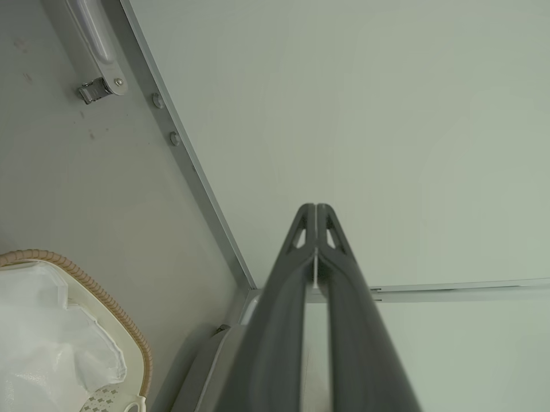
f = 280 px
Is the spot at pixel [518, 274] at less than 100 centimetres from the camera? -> yes
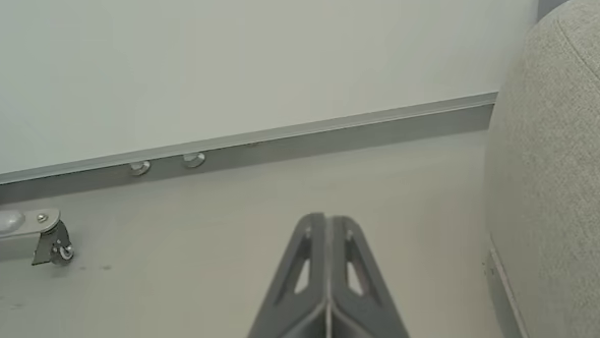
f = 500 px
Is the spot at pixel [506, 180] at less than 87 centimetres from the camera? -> yes
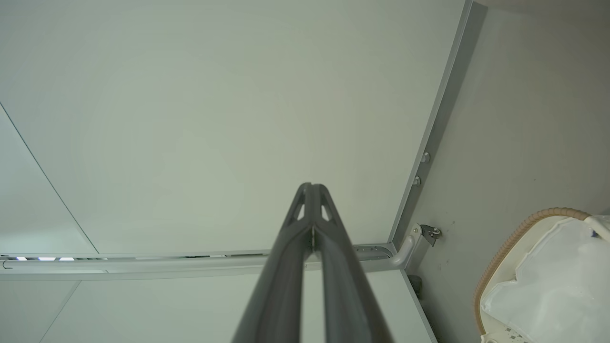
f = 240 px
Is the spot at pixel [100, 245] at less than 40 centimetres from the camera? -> no
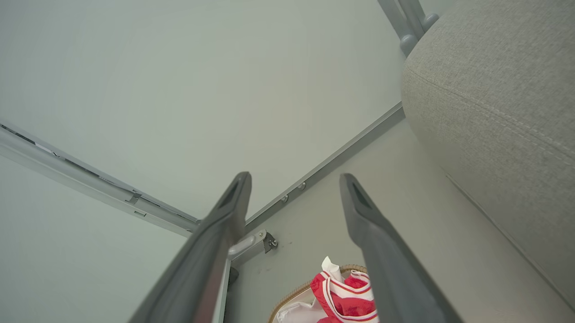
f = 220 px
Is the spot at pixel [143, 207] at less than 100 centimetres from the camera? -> yes
